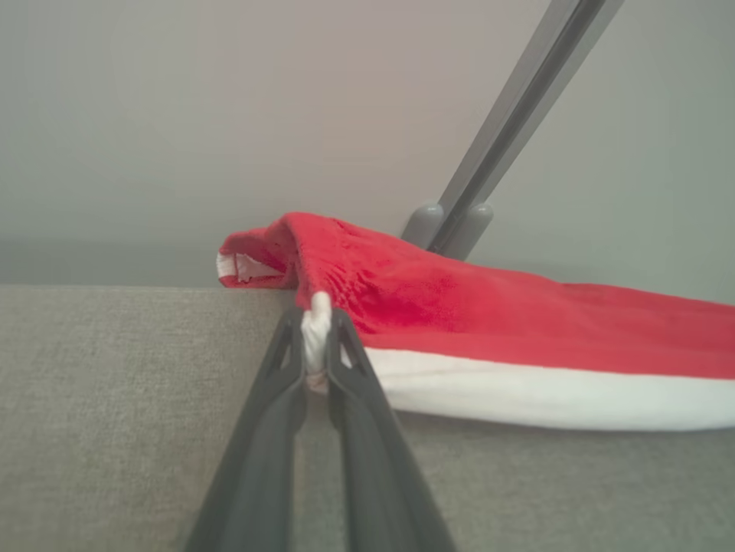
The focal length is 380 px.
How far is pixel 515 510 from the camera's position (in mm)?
131

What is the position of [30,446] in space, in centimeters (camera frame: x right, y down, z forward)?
(-9.6, 4.9, 9.2)

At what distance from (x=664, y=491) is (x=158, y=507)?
0.633 ft

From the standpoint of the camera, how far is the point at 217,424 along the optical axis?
0.12 meters

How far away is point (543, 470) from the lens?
0.15m

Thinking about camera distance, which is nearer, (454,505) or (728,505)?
(454,505)

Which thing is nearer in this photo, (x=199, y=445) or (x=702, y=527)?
(x=199, y=445)

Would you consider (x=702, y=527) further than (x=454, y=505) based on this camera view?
Yes

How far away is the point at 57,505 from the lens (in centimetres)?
8.6

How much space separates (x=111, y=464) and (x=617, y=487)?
18.4 cm

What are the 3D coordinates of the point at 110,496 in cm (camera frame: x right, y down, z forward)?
(-7.1, 6.1, 9.2)

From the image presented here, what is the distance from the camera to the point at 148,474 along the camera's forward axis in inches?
3.90

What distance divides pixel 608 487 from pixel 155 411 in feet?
0.56

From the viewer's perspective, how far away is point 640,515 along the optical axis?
5.77 inches

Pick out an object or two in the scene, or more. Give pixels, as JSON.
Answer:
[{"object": "red garment", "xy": [484, 306]}]

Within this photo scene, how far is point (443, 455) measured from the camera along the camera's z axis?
0.447ft

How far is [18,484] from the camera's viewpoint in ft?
0.28
